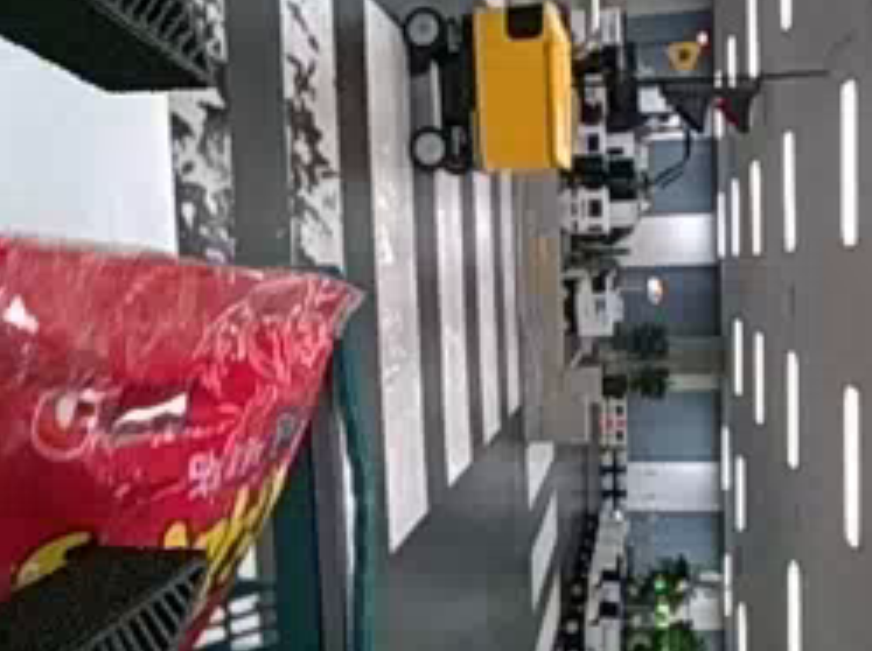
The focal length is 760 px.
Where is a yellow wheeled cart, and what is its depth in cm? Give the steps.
Pixel: (523, 96)
Edge pixels: (487, 13), (492, 170)
Size in the image = √((492 − 487)² + (170 − 13)²) = 157 px
Actual size ≈ 68.8 cm
Distance from the camera = focal length × actual size ÷ size in the image = 760 × 68.8 ÷ 157 = 333.0 cm
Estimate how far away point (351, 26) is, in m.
2.81
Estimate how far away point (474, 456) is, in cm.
466.3
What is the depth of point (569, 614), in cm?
887.3
